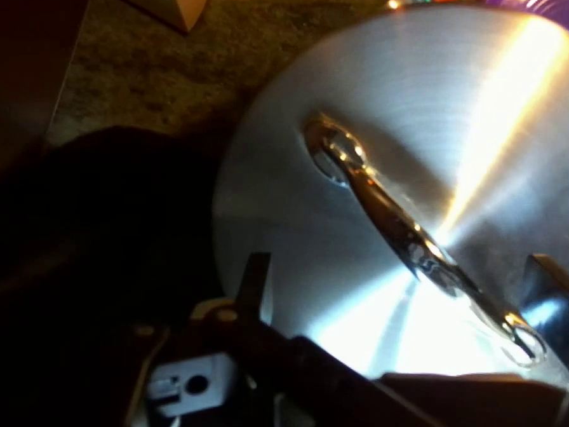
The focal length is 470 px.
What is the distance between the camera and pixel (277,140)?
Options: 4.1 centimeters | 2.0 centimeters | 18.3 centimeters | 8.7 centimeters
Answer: 18.3 centimeters
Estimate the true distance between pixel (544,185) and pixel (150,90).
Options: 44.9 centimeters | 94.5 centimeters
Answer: 44.9 centimeters
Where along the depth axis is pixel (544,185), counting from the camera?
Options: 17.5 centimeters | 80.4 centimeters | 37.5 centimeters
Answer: 17.5 centimeters
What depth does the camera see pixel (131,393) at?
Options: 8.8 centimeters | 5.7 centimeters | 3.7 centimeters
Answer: 8.8 centimeters
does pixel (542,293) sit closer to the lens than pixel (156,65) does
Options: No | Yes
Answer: Yes
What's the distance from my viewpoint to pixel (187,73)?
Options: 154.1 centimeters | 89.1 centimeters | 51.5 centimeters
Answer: 51.5 centimeters
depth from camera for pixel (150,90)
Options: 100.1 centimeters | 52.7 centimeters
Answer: 52.7 centimeters
